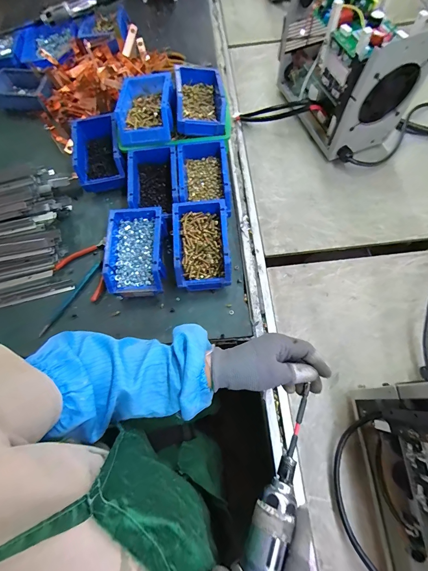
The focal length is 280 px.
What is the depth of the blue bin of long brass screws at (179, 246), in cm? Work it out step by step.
Endpoints: (198, 201), (202, 291)
Physical size ≈ 17.3 cm
Size in the image = sqrt((202 - 198)^2 + (291 - 201)^2) = 90 px
Distance = focal length * physical size / size in the image = 280 * 17.3 / 90 = 53.8 cm
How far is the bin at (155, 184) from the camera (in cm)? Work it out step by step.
Endpoints: (167, 146), (167, 213)
Physical size ≈ 14.0 cm
Size in the image = 213 - 146 = 67 px
Distance = focal length * physical size / size in the image = 280 * 14.0 / 67 = 58.5 cm
